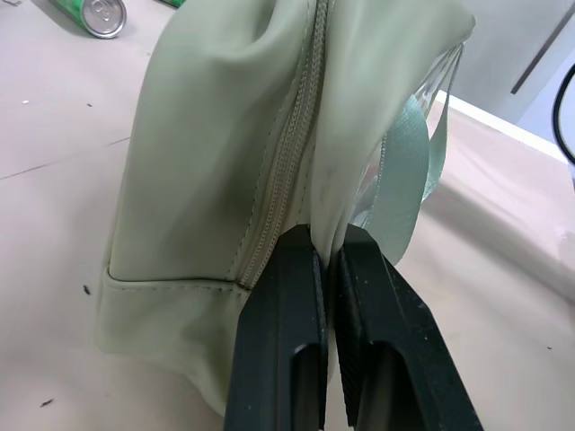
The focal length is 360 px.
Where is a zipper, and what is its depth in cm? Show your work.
Pixel: (296, 132)
Edges: (250, 287), (326, 28)
Apparent span = sqrt((326 - 250)^2 + (287 - 28)^2) = 270 px
True span: about 7.1 cm
Distance from the camera = focal length * true span / apparent span = 360 * 7.1 / 270 = 9.5 cm
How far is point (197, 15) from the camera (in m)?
0.084
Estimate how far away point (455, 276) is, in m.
0.266
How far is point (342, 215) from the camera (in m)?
0.078
